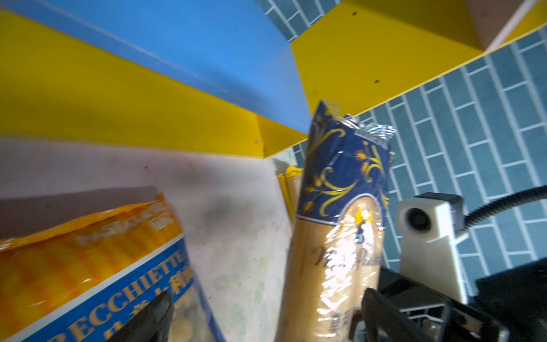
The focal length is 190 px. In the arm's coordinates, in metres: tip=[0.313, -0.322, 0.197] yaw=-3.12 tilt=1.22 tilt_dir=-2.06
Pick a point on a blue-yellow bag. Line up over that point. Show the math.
Blue-yellow bag: pixel (124, 293)
Going straight down, the gripper lands at: (144, 299)
Error right in the image ≈ -0.016 m
Error up in the image ≈ 0.004 m
Image right, in the arm's axes = (cos(yaw), sin(yaw)) = (cos(-3.12), sin(-3.12)) = (-1.000, -0.022)
Image up, in the arm's axes = (-sin(yaw), cos(yaw)) = (0.022, -1.000)
Move = error right × image right + error up × image up = -0.016 × (-1.000, -0.022) + 0.004 × (0.022, -1.000) = (0.016, -0.004) m
Goal = tip + move = (0.313, -0.322) + (0.016, -0.004) = (0.329, -0.326) m
Distance to move = √(0.016² + (-0.004)²) = 0.016 m
Lined up to begin with (within 0.02 m)? 0.016 < 0.02, so yes
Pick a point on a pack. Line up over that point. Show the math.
Pack: pixel (340, 207)
Going straight down, the gripper lands at: (144, 299)
Error right in the image ≈ 0.020 m
Error up in the image ≈ 0.042 m
Image right, in the arm's axes = (cos(yaw), sin(yaw)) = (cos(-3.12), sin(-3.12)) = (-1.000, -0.022)
Image up, in the arm's axes = (-sin(yaw), cos(yaw)) = (0.022, -1.000)
Move = error right × image right + error up × image up = 0.020 × (-1.000, -0.022) + 0.042 × (0.022, -1.000) = (-0.019, -0.042) m
Goal = tip + move = (0.313, -0.322) + (-0.019, -0.042) = (0.294, -0.364) m
Distance to move = √((-0.019)² + (-0.042)²) = 0.046 m
Lined up to begin with (within 0.02 m)? 0.046 ≥ 0.02, so no
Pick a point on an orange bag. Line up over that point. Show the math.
Orange bag: pixel (74, 246)
Going straight down, the gripper lands at: (144, 299)
Error right in the image ≈ -0.053 m
Error up in the image ≈ 0.033 m
Image right, in the arm's axes = (cos(yaw), sin(yaw)) = (cos(-3.12), sin(-3.12)) = (-1.000, -0.022)
Image up, in the arm's axes = (-sin(yaw), cos(yaw)) = (0.022, -1.000)
Move = error right × image right + error up × image up = -0.053 × (-1.000, -0.022) + 0.033 × (0.022, -1.000) = (0.054, -0.032) m
Goal = tip + move = (0.313, -0.322) + (0.054, -0.032) = (0.367, -0.354) m
Distance to move = √(0.054² + (-0.032)²) = 0.063 m
Lined up to begin with (within 0.02 m)? 0.063 ≥ 0.02, so no
